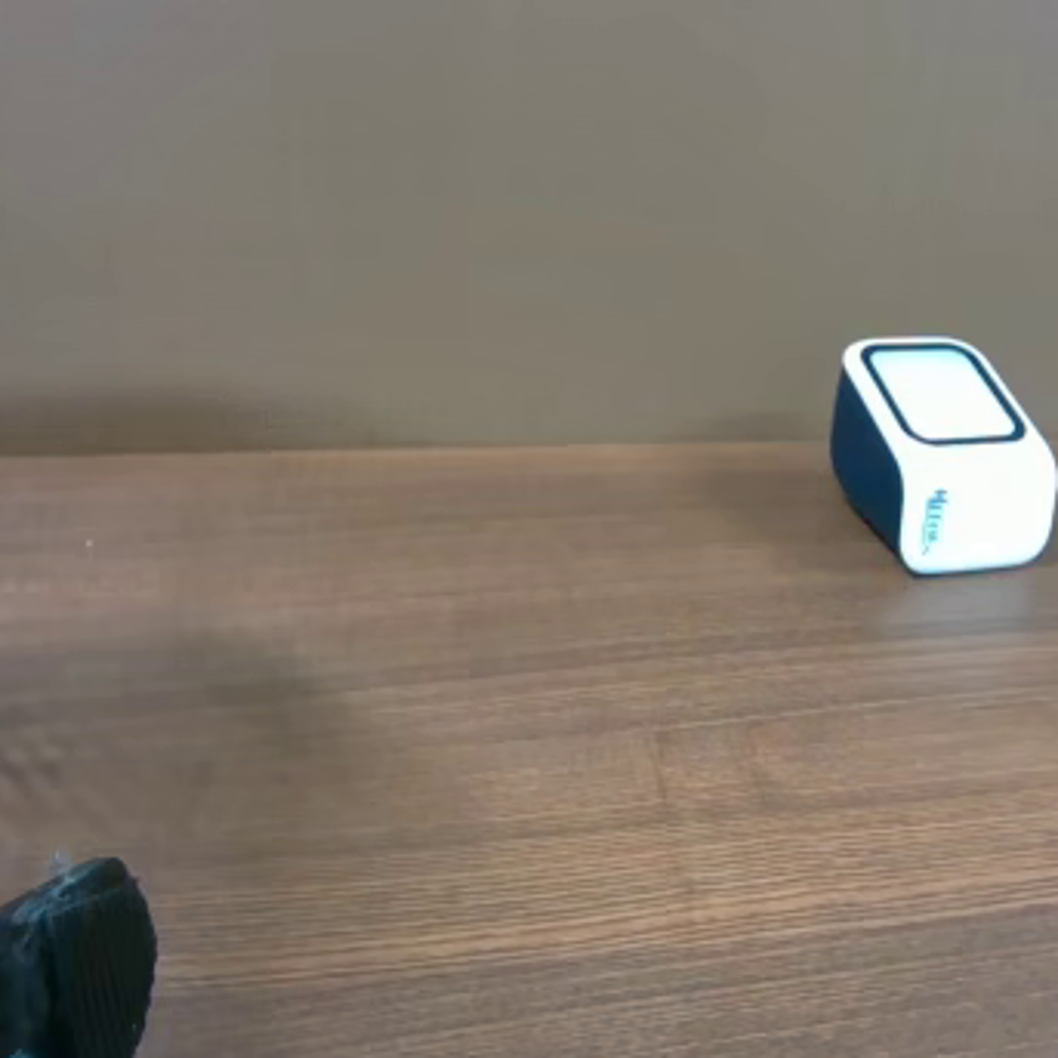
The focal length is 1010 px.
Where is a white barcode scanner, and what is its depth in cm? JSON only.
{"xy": [945, 464], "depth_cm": 48.8}
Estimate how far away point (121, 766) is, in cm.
35.4
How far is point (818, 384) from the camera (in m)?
0.638
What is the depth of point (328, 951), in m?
0.292
